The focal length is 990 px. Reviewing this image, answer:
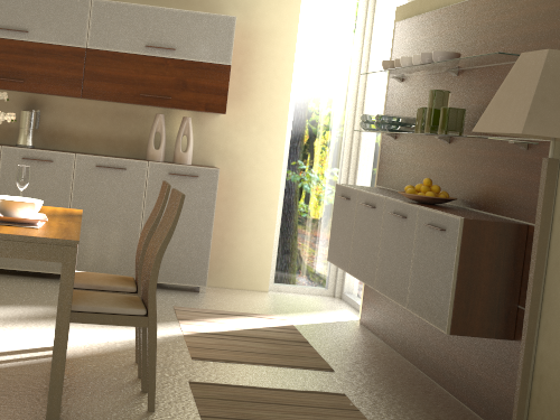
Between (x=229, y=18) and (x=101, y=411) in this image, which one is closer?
(x=101, y=411)

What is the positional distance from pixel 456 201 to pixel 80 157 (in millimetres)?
3233

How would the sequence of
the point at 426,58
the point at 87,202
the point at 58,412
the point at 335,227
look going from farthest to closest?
the point at 87,202
the point at 335,227
the point at 426,58
the point at 58,412

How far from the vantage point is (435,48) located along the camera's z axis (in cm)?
646

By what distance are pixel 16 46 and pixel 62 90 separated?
49cm

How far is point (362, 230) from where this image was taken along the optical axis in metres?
6.47

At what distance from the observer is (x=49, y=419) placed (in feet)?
14.0

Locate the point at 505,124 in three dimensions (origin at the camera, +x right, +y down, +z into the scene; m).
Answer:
(0.89, -0.34, 4.02)

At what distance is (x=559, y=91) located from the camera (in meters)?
3.92

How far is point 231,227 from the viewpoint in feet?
27.5

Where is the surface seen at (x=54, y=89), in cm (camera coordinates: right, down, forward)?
(-177, -95, 766)

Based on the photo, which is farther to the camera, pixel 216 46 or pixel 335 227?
pixel 216 46

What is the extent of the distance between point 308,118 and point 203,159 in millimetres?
991

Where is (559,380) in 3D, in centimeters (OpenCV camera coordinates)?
(124, 76, 456)

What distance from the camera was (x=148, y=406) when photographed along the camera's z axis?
4587 millimetres

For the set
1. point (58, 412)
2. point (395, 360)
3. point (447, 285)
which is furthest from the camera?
point (395, 360)

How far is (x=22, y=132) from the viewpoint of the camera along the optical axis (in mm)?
7759

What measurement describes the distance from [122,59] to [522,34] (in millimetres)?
3578

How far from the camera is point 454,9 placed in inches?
244

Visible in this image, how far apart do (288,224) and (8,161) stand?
2.44 meters

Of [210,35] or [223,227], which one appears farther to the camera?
[223,227]

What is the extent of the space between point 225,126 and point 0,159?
6.15 feet

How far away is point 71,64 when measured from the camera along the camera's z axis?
7.67m
